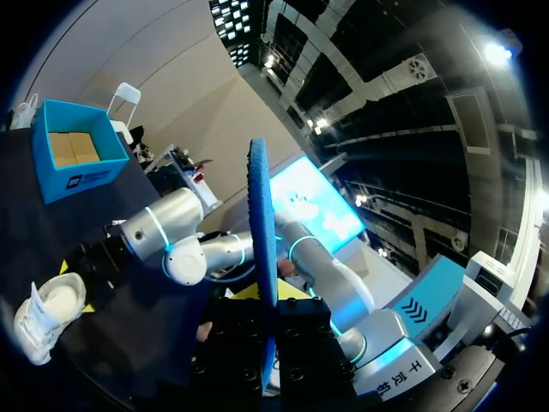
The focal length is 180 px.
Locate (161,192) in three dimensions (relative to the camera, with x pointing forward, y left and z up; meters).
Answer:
(1.581, 1.122, 0.174)

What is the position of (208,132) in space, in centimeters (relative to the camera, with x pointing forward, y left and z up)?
(206.9, 83.0, 98.9)

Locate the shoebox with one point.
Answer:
(74,159)

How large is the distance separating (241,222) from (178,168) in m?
1.026

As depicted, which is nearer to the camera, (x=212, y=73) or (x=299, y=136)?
(x=212, y=73)

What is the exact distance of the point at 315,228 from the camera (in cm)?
167.2

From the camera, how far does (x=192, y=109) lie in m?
1.977

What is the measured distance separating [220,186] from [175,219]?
190.8cm

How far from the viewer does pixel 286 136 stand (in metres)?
2.145

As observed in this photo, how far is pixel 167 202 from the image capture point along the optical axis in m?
0.343

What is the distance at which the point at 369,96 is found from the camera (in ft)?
13.874

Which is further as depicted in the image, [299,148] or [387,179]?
[387,179]

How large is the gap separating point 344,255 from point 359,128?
5.185m

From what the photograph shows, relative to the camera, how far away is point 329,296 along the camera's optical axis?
0.961ft

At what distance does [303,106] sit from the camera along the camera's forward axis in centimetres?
679.0

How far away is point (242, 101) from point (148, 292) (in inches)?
91.46

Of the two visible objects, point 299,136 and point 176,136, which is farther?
point 299,136

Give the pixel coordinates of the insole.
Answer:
[263, 223]

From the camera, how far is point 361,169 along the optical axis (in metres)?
6.477
